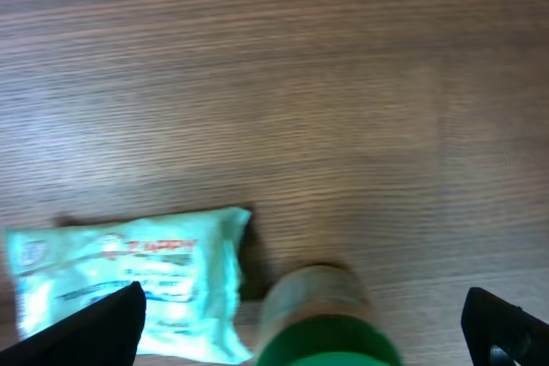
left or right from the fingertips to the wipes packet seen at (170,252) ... left
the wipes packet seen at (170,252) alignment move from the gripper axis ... left: 66 millimeters, down: 28 millimeters
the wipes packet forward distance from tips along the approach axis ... 61 millimeters
